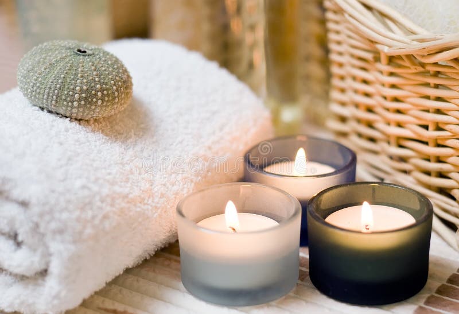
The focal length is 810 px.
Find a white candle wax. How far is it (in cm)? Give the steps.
Location: (379, 218)
Edges: (325, 218), (415, 220)
Apparent span = sqrt((415 - 325)**2 + (220 - 218)**2) = 90 px
Real span ~ 4.0 cm
Depth = focal length * real span / apparent span = 810 * 4.0 / 90 = 36.0 cm
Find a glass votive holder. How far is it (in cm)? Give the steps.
Location: (240, 250)
Edges: (181, 258), (298, 231)
Apparent span = sqrt((298 - 181)**2 + (258 - 231)**2) = 120 px
Real span ~ 5.0 cm
Depth = focal length * real span / apparent span = 810 * 5.0 / 120 = 33.8 cm
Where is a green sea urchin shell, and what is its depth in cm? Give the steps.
Location: (75, 79)
Edges: (18, 69), (131, 92)
Apparent span = sqrt((131 - 18)**2 + (92 - 69)**2) = 115 px
Real span ~ 5.1 cm
Depth = focal length * real span / apparent span = 810 * 5.1 / 115 = 35.9 cm
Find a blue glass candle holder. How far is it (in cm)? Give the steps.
Location: (303, 182)
Edges: (244, 165), (354, 170)
Apparent span = sqrt((354 - 244)**2 + (170 - 165)**2) = 110 px
Real span ~ 5.5 cm
Depth = focal length * real span / apparent span = 810 * 5.5 / 110 = 40.5 cm
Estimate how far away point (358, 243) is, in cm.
32.9
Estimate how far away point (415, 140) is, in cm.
40.7
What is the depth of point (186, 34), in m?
0.520
